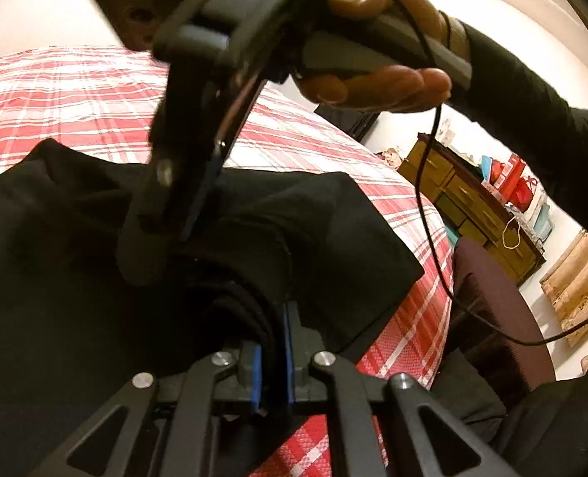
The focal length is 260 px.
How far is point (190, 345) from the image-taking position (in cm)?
9.7

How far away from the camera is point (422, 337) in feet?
0.742

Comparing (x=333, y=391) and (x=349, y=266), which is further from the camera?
(x=349, y=266)

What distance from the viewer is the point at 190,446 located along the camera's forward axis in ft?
0.117

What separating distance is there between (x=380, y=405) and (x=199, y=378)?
0.179 feet

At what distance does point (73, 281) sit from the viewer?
0.260ft

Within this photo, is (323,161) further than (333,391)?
Yes

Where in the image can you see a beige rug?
(580, 278)

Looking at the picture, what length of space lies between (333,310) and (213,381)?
11.0 cm

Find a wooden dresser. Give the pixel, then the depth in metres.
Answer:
(468, 207), 1.337 metres

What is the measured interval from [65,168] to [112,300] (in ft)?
0.335

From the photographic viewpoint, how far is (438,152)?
1354 mm

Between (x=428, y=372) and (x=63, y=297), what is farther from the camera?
(x=428, y=372)

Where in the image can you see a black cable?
(422, 212)

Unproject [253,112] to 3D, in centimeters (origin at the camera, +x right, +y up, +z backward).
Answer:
(-7.5, 24.9, -45.6)

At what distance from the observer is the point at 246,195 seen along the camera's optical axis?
7.65 inches

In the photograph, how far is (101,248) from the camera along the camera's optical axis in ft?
0.325

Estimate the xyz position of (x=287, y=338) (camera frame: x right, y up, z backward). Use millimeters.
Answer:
(-2, -36, -87)

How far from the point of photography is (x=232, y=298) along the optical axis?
0.306 ft

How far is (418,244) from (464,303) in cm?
16.5
